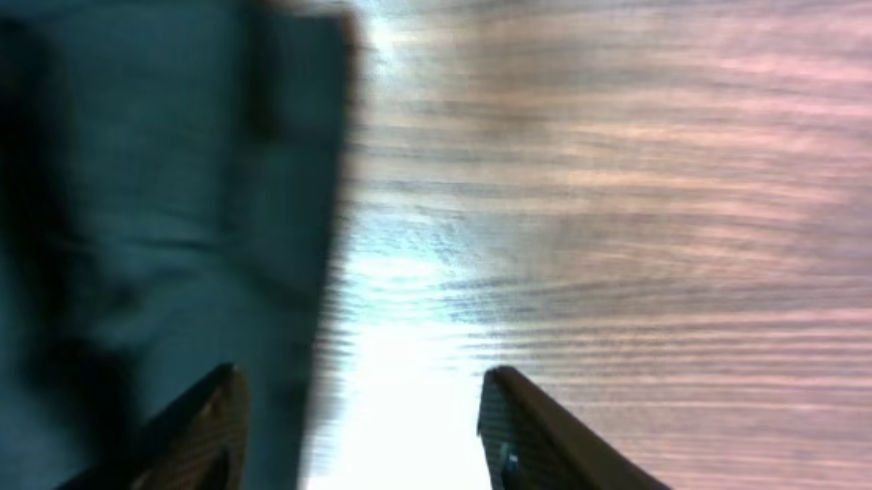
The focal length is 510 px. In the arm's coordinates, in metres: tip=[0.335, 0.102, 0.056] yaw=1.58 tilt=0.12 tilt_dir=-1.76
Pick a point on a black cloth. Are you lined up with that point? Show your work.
Black cloth: pixel (103, 104)
Where the gripper would land: (389, 236)
Gap right in the picture ≈ -0.087 m
Gap up in the picture ≈ 0.037 m
Picture right, in the arm's axes = (cos(yaw), sin(yaw)) = (cos(1.58), sin(1.58)) = (-0.009, 1.000)
Picture up, in the arm's axes = (-sin(yaw), cos(yaw)) = (-1.000, -0.009)
Move = gap right × picture right + gap up × picture up = -0.087 × (-0.009, 1.000) + 0.037 × (-1.000, -0.009) = (-0.036, -0.087) m
Target = tip + move = (0.335, 0.102) + (-0.036, -0.087) = (0.299, 0.015) m
Length of the move = √((-0.036)² + (-0.087)²) = 0.094 m
Lined up (within 0.02 m)? 0.094 ≥ 0.02, so no
